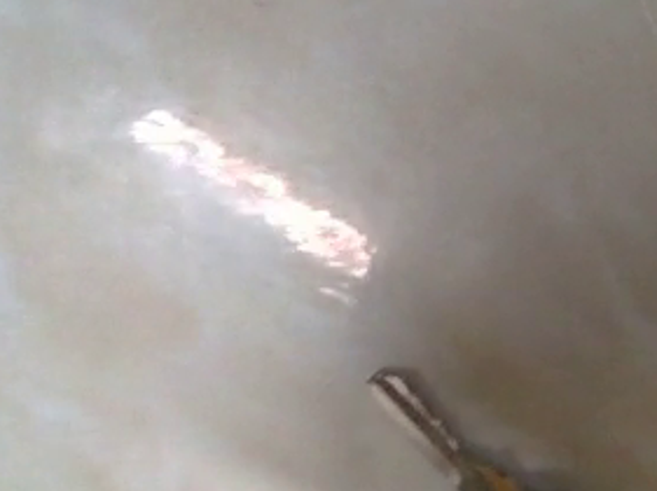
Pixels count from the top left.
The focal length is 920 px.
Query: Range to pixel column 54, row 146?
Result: 10.6 cm
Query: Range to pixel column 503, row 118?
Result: 8.8 cm
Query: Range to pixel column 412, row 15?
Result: 8.8 cm
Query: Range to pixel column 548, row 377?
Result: 9.4 cm
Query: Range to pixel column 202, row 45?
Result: 9.6 cm
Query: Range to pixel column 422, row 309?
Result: 9.7 cm
